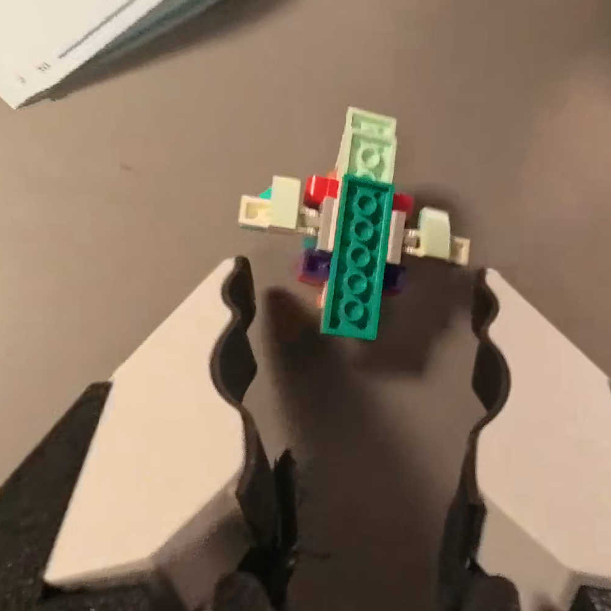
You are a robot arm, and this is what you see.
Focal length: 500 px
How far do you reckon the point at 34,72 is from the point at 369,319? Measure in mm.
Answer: Roughly 134 millimetres in a straight line.
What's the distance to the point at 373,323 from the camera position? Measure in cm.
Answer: Maybe 14.1 centimetres.
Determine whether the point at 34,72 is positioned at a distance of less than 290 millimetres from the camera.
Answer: yep
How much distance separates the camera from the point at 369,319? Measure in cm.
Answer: Approximately 14.2 centimetres.
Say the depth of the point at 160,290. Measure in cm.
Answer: Somewhere near 15.8 centimetres.
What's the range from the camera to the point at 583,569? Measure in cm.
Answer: Its depth is about 5.7 centimetres.
